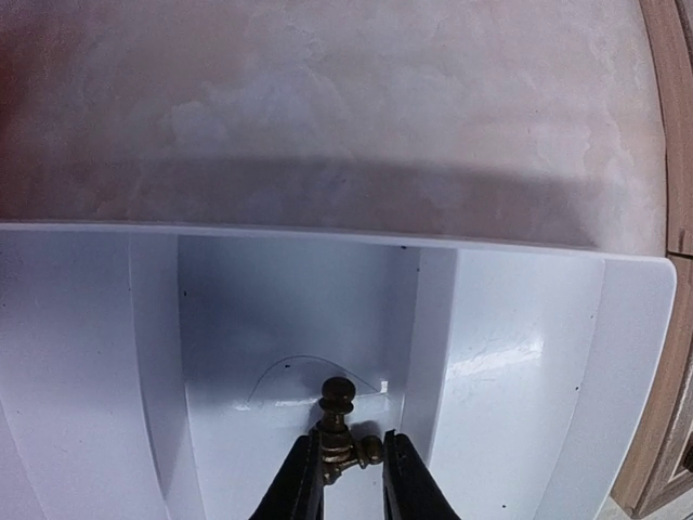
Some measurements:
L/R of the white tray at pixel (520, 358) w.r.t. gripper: right
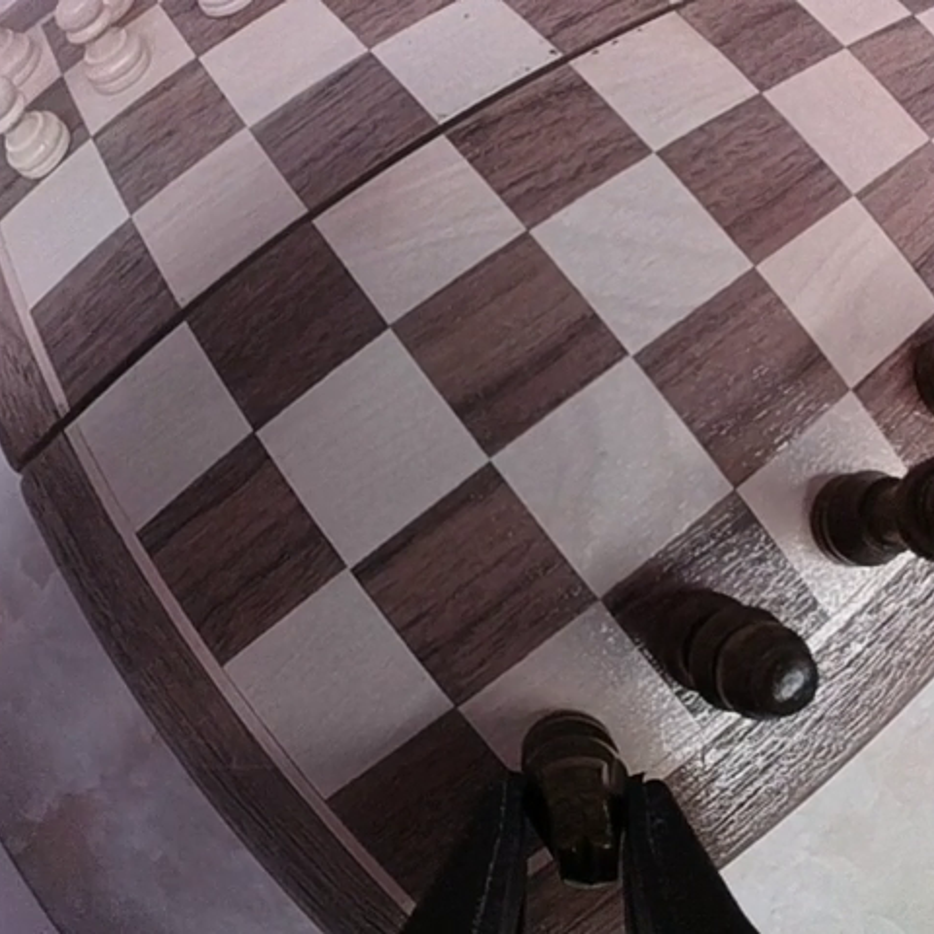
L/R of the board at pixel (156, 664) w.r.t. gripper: left
